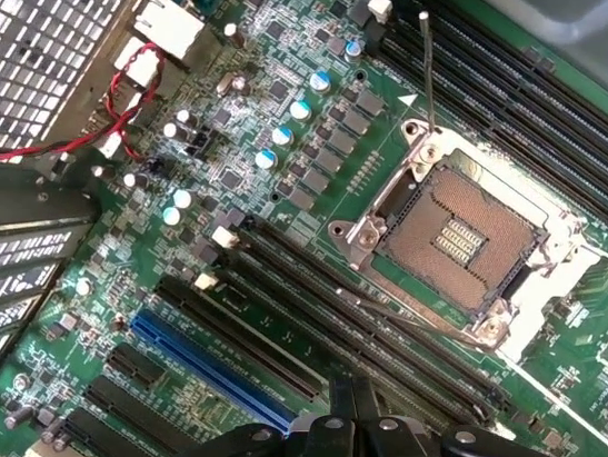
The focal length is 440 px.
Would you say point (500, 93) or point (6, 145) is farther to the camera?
point (500, 93)

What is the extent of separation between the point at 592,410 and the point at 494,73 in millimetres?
163

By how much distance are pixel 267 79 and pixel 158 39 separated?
0.049 metres

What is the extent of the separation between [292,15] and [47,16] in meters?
0.100

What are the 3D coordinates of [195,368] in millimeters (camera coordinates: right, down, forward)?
(-50, 64, 202)

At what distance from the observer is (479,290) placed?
19.8cm

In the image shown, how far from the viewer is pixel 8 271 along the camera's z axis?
172mm

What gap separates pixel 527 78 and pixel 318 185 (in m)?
0.104

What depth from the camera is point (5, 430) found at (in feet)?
0.731

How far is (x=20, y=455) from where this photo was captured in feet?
0.732

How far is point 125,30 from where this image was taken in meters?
0.171

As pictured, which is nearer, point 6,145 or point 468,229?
point 6,145

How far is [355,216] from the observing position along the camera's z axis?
202 millimetres

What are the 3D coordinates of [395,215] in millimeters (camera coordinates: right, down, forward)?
(42, -6, 200)

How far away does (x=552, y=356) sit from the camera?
0.658 feet

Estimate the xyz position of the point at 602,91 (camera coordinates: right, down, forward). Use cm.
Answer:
(13.3, -6.1, 18.8)

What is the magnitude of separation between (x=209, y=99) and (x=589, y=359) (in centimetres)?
21.4

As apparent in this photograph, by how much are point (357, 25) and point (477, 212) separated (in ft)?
0.329

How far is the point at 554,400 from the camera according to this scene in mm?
200

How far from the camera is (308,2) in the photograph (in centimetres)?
19.4
